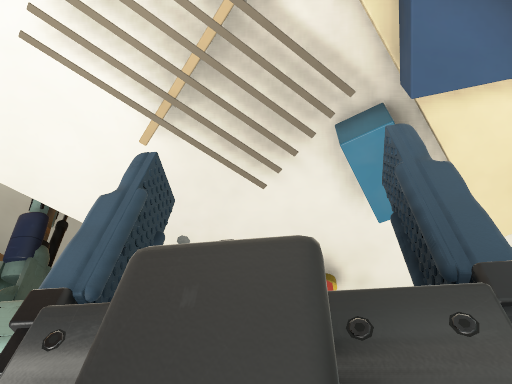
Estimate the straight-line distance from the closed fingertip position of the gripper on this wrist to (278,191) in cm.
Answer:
33.9

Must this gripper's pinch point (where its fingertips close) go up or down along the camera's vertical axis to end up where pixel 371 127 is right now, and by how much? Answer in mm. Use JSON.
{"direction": "up", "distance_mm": 58}

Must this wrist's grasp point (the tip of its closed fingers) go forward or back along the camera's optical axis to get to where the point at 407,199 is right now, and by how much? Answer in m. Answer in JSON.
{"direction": "back", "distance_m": 0.047}

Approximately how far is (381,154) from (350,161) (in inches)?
1.33

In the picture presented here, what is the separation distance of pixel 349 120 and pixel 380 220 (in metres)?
0.132

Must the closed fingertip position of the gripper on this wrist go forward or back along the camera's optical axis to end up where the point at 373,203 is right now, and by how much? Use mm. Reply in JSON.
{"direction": "forward", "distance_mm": 279}

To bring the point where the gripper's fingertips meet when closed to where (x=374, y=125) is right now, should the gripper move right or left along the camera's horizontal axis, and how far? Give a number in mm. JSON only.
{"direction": "right", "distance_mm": 120}

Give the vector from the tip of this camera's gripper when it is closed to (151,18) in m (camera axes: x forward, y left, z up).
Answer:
(0.178, 0.104, 0.150)

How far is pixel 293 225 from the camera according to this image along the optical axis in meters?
0.532

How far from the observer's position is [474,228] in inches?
3.62

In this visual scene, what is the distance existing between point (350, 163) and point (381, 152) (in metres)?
0.035

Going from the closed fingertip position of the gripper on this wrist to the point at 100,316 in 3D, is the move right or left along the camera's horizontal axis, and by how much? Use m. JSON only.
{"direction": "left", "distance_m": 0.039}

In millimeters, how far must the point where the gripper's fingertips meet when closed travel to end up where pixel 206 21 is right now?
236

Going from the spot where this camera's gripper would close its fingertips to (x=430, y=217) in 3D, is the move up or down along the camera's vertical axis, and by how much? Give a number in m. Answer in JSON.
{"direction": "down", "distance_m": 0.018}

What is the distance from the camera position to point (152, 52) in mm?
354

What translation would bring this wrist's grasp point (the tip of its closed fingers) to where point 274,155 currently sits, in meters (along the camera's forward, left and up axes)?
(0.304, -0.017, 0.035)

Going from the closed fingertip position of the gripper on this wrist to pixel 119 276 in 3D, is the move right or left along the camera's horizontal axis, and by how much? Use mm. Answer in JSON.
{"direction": "left", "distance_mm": 50}

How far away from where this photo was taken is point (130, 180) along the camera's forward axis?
0.455ft

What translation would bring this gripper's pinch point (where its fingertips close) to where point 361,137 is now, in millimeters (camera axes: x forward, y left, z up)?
(227, -106, 47)

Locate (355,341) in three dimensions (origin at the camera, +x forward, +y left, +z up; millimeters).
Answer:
(64, -18, -26)
